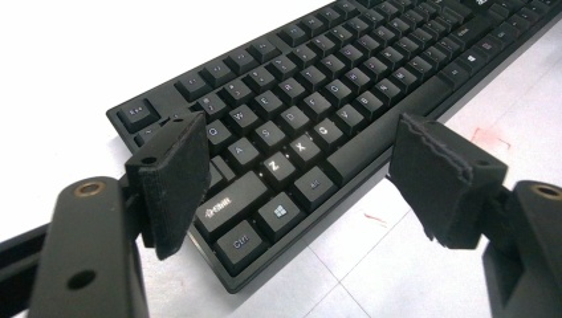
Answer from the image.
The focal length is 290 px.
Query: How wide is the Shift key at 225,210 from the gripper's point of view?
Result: 17 millimetres.
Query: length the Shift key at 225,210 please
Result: 38 millimetres.
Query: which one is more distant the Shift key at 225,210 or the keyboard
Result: The keyboard.
